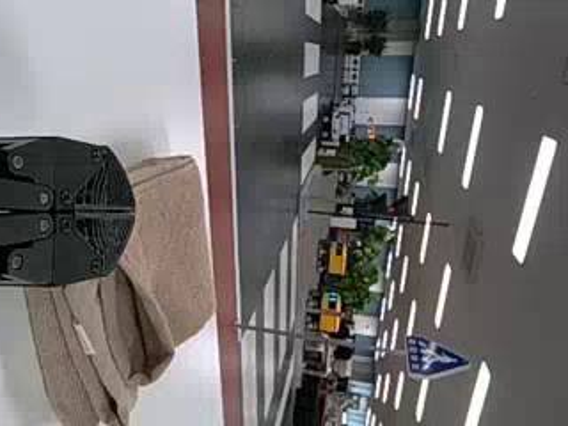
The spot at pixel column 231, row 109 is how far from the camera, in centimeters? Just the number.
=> 314.5
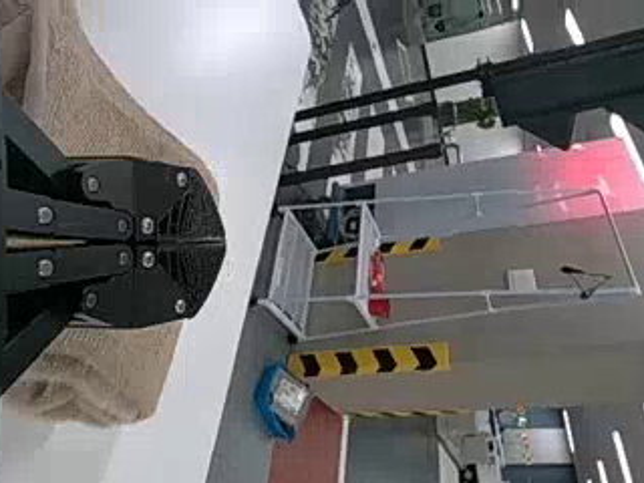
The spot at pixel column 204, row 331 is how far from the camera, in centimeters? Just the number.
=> 37.8
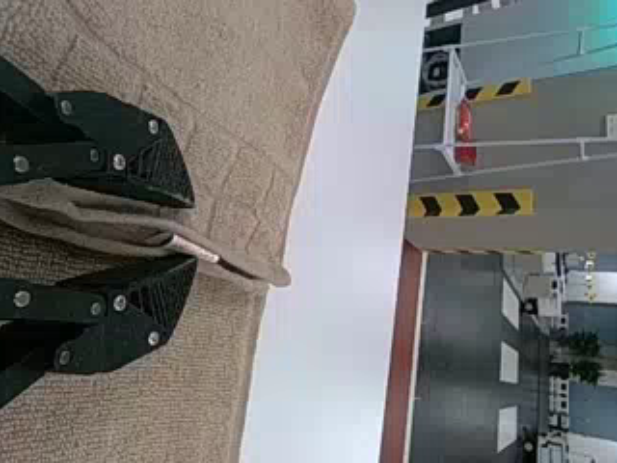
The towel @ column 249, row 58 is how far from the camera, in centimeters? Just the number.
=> 25.3
